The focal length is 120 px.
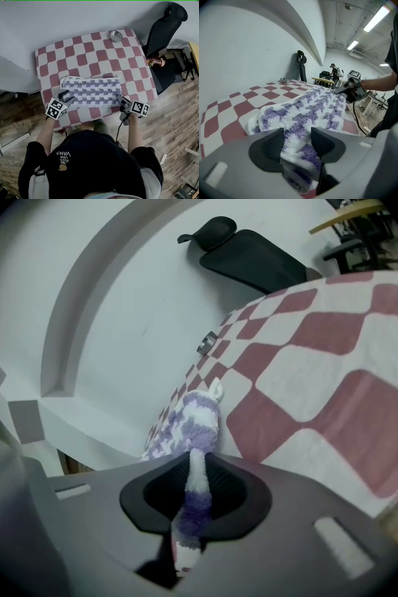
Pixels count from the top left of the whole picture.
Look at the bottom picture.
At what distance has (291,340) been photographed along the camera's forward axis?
12.3cm

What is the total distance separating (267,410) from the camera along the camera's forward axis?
11.7 cm

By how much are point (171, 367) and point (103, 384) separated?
1.351 ft

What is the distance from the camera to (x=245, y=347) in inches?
8.65

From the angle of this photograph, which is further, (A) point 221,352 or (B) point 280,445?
(A) point 221,352

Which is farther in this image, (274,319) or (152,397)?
(152,397)

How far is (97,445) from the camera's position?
0.516 meters

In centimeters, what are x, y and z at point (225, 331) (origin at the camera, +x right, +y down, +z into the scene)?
(9.3, -23.7, 37.9)

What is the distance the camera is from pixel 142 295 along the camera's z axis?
1.345 ft

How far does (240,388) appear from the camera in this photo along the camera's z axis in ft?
0.580

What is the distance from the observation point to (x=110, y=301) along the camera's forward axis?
38.7 centimetres

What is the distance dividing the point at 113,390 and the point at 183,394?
45.3 cm

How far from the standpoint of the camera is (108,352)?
0.496m

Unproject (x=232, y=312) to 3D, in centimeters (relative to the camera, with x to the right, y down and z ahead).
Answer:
(14.1, -35.3, 41.2)

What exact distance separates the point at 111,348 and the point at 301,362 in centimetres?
71.6

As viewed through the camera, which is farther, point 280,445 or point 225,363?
point 225,363

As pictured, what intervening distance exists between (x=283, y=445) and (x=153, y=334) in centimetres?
61.9
